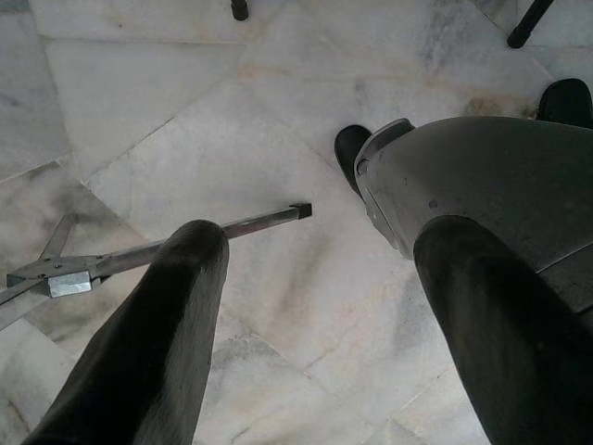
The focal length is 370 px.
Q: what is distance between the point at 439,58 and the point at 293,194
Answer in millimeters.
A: 306
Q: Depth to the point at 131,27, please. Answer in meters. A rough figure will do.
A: 0.57
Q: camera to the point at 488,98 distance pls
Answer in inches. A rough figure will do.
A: 22
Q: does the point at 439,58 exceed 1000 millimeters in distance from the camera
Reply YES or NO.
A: NO
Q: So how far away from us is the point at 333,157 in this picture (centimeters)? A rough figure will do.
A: 59
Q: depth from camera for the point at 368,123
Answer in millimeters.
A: 581
